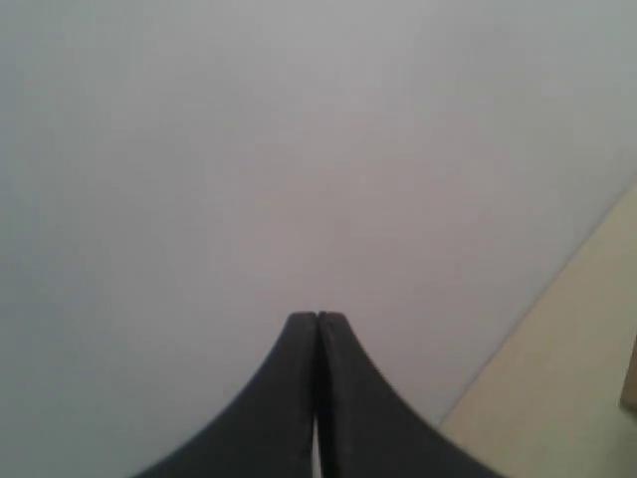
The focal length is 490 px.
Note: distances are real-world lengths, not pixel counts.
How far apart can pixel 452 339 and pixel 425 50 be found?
415 mm

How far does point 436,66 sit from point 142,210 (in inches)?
17.65

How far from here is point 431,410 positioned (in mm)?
731

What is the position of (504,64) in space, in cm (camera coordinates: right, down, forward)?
(26.4, -21.5, 69.5)

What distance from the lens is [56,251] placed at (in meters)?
0.654

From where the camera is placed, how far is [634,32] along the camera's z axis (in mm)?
711

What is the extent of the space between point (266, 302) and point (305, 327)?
59.5 cm

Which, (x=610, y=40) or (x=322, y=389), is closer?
(x=322, y=389)

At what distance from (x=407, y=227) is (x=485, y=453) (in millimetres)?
302

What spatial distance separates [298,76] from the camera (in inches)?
26.10

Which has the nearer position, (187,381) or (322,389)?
(322,389)

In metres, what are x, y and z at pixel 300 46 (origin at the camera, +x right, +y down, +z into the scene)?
(-0.022, -0.229, 0.660)

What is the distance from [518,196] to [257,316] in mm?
412

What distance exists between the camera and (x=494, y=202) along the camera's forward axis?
0.710m

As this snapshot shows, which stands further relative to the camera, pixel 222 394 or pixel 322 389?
pixel 222 394

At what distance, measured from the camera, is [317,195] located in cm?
68.1

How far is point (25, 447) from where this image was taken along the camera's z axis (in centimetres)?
67.8

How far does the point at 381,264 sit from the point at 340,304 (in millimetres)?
82

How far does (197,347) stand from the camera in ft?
2.254

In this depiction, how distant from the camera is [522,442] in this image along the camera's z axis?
1.880 ft

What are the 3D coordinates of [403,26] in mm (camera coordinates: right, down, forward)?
(119, -261, 675)
